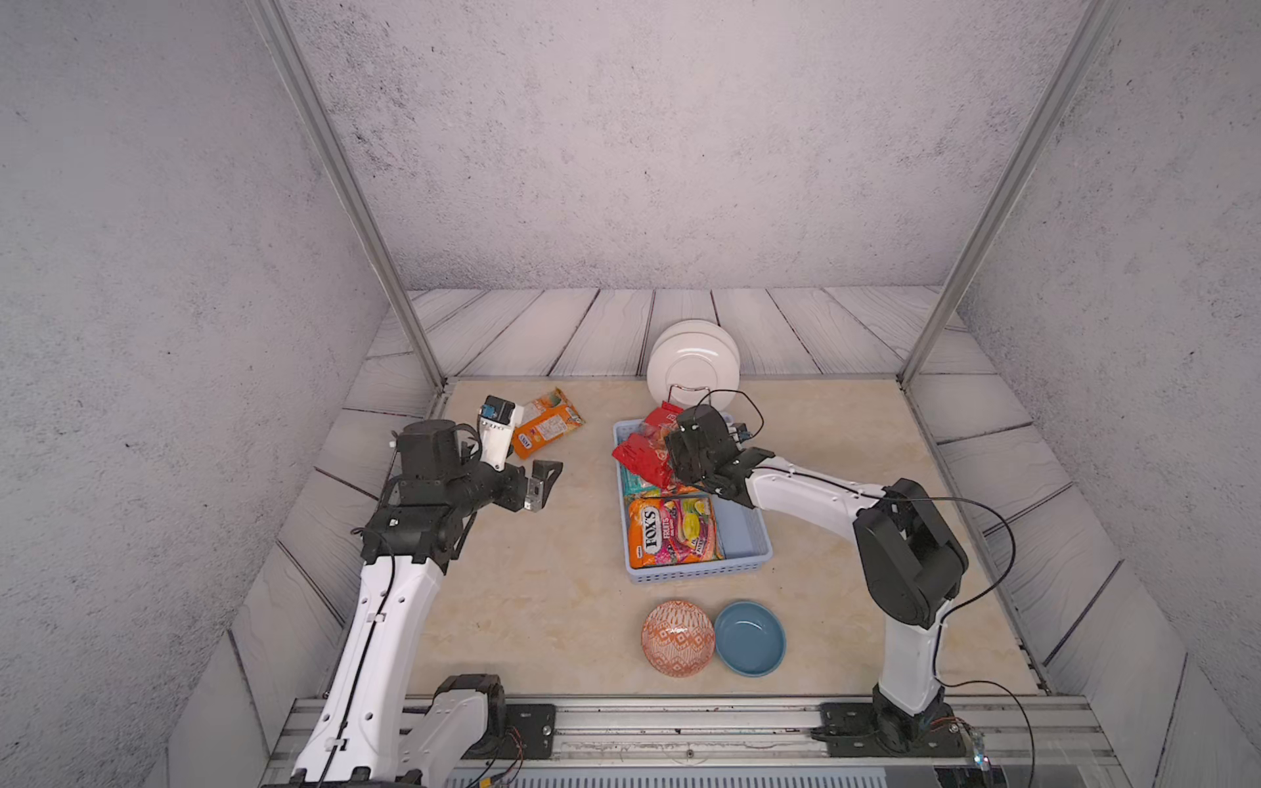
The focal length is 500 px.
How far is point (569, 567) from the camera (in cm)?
92.2
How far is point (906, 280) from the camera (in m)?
1.07
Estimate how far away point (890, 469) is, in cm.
106.5
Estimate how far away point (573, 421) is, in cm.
112.9
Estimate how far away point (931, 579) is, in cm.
51.1
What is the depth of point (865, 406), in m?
1.19
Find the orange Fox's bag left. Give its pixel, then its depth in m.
(663, 530), 0.896 m
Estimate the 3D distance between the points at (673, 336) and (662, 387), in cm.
11.0
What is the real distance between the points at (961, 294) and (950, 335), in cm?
9.9
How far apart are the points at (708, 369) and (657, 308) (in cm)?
19.2
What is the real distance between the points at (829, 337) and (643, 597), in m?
0.74
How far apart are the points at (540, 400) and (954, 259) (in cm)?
94.0
